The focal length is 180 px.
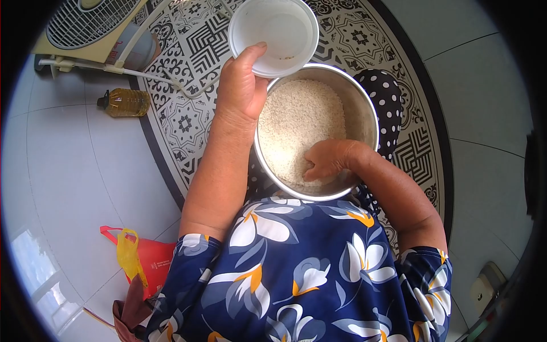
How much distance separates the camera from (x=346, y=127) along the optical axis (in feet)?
1.254

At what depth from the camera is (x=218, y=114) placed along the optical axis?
208 millimetres

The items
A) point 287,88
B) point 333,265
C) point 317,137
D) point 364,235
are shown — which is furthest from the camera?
point 317,137

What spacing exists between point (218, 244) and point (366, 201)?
320 mm

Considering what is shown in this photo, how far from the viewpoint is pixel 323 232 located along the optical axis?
227mm

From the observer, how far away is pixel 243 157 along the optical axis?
0.248 m

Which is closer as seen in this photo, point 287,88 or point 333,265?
point 333,265

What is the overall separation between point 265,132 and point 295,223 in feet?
0.595

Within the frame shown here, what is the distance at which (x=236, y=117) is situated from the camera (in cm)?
21.0

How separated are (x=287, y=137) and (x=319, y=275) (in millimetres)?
257

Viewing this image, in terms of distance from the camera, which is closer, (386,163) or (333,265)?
(333,265)

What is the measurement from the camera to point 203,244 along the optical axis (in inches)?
8.89

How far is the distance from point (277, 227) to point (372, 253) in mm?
142

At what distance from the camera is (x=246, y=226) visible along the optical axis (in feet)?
0.758

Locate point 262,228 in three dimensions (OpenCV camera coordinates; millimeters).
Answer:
(-10, 72, 228)

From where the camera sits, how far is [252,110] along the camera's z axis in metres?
0.220

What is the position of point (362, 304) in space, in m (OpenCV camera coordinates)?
(0.103, 0.144, 0.135)

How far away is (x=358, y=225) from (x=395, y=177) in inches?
3.81

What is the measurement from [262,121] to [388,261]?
31.5cm

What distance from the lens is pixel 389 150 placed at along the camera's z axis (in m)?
0.321

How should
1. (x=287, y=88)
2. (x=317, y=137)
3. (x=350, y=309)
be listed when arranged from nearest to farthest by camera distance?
(x=350, y=309), (x=287, y=88), (x=317, y=137)

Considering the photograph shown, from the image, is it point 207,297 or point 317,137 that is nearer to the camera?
point 207,297

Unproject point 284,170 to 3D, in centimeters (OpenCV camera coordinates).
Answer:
(3.1, -1.0, 36.0)
